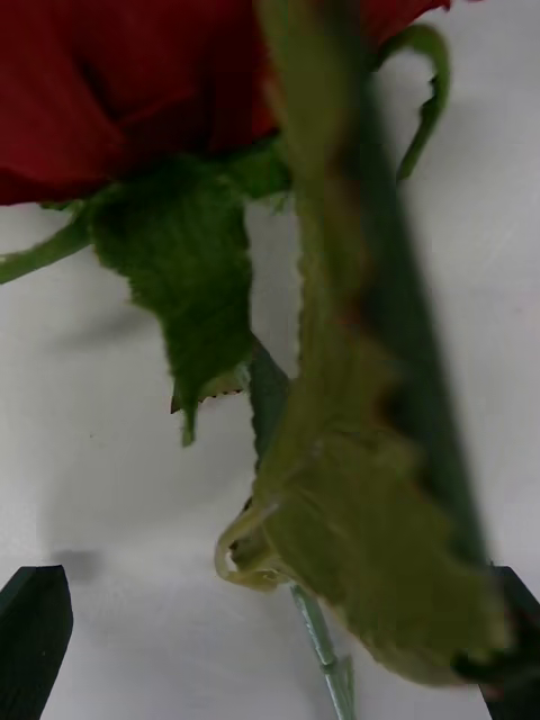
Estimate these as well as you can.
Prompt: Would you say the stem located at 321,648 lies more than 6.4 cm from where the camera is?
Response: Yes

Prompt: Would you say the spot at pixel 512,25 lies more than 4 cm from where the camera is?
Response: Yes

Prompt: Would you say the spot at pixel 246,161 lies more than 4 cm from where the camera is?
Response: Yes

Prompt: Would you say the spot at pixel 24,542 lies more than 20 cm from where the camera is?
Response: No

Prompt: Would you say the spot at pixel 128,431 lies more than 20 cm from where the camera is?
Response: No

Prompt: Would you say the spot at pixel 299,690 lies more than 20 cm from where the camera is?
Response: No

